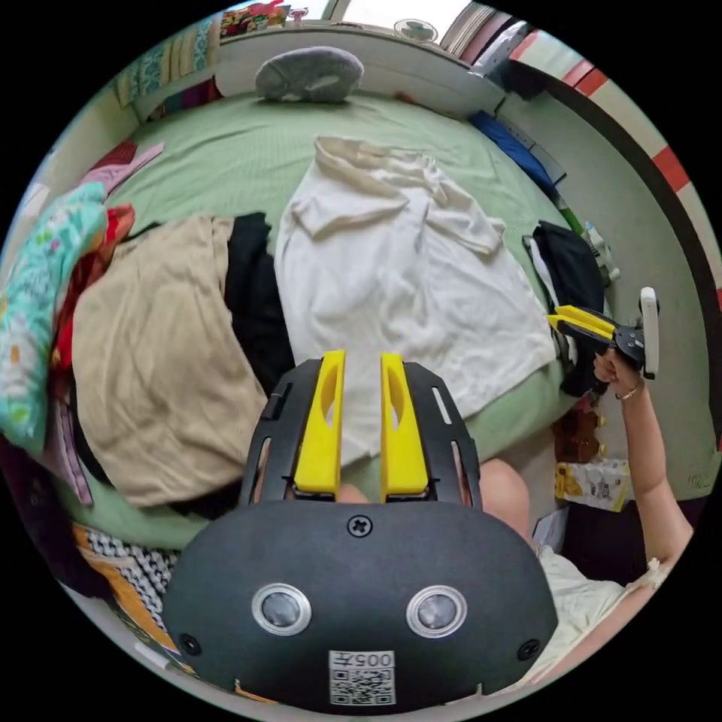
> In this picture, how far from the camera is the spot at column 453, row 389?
~0.36 m.
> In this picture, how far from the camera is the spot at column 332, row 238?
~0.33 m.
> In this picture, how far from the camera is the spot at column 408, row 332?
~0.35 m.
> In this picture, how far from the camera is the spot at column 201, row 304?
~0.19 m.
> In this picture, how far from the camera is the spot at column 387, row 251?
~0.36 m.
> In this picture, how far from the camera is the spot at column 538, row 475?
~1.13 m.
